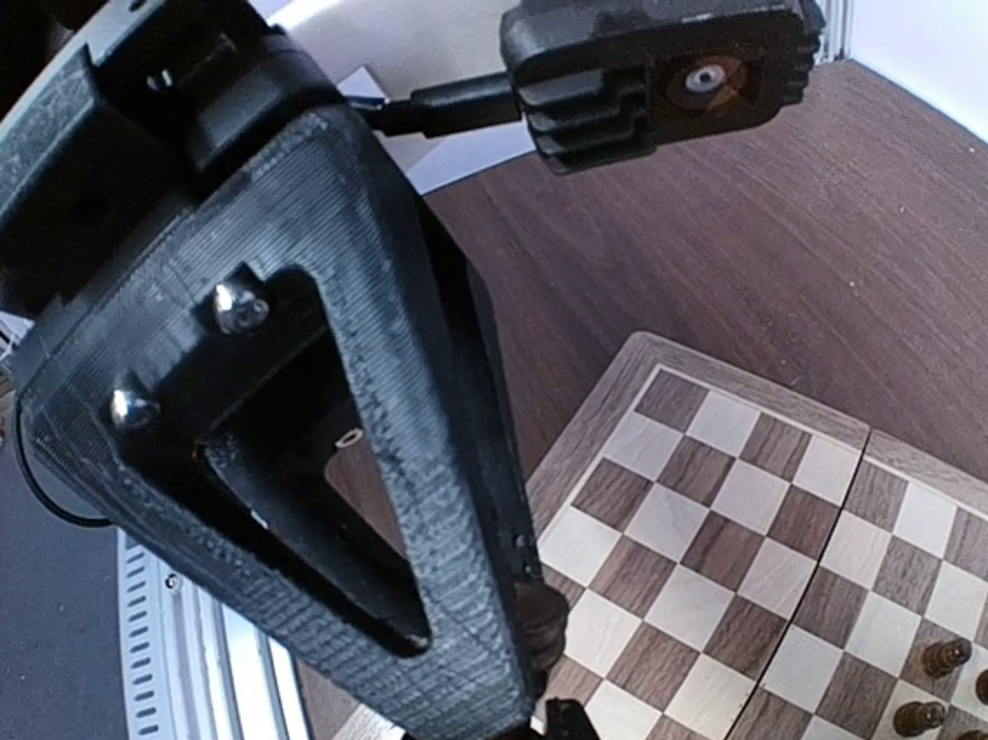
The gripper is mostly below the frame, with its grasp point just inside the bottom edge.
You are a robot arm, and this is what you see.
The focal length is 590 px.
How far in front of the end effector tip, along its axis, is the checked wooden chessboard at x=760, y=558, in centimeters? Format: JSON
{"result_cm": 13.3}
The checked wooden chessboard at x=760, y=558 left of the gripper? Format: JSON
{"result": false}
